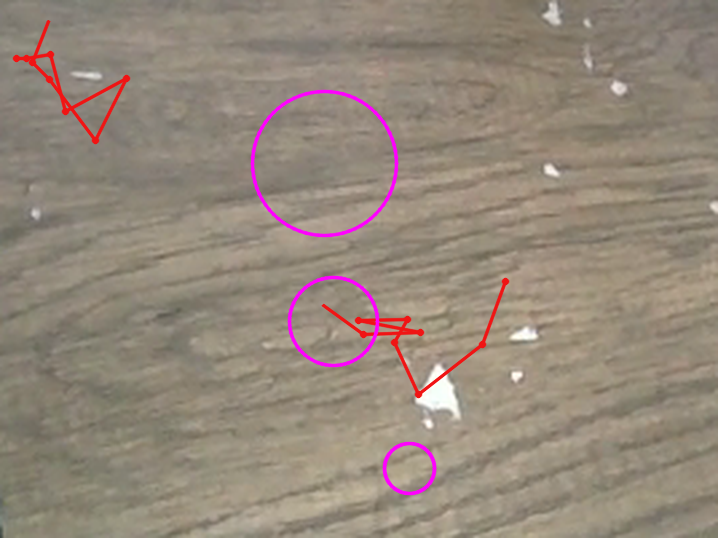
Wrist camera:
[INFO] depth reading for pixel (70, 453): 0.317 m.
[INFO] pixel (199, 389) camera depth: 0.337 m.
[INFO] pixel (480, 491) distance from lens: 0.349 m.
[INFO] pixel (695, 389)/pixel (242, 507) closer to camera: Pixel (242, 507).
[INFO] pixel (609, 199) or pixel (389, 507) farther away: Pixel (609, 199).
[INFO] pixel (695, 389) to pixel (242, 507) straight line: 0.173 m.
